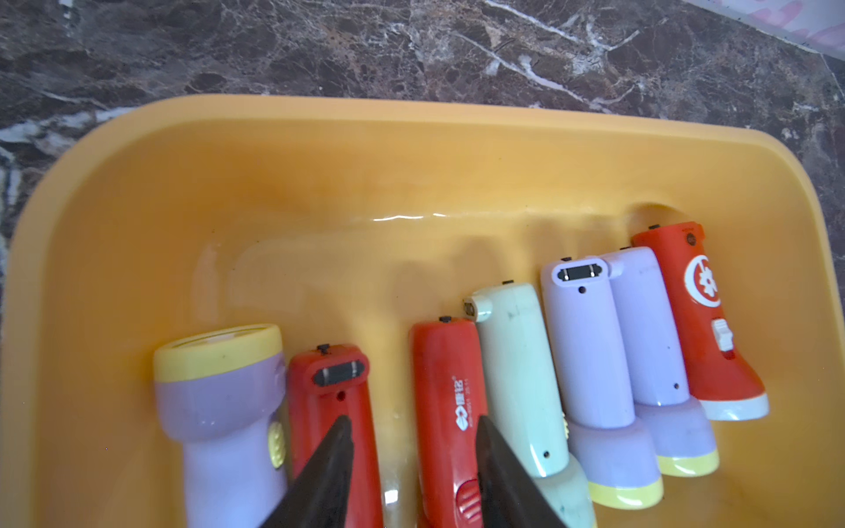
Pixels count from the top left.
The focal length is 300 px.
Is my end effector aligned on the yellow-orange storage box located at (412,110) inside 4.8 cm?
Nope
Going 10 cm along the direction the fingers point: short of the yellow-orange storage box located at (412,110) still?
Nope
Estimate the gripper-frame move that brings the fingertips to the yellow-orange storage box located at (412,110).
0.1 cm left / 8.5 cm up / 5.6 cm forward
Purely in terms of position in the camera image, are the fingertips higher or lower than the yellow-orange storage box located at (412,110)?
Lower
